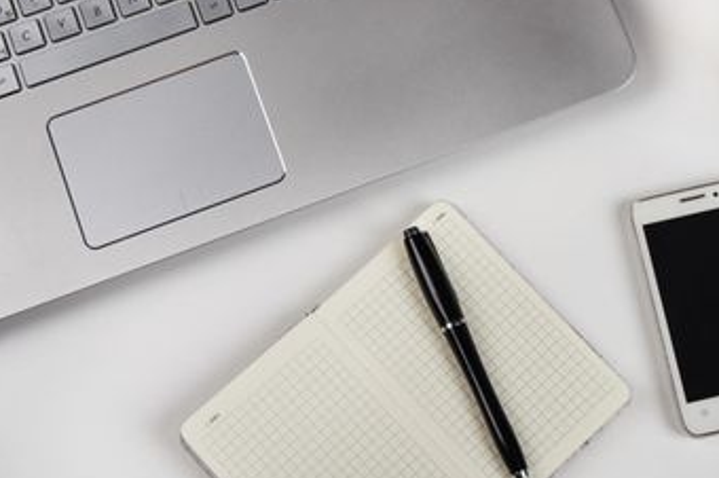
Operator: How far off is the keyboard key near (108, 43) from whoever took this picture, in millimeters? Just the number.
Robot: 925
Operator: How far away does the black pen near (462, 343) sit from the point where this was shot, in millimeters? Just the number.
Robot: 917
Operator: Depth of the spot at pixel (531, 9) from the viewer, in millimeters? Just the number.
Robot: 942
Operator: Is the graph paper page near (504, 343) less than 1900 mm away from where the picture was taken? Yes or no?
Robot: yes
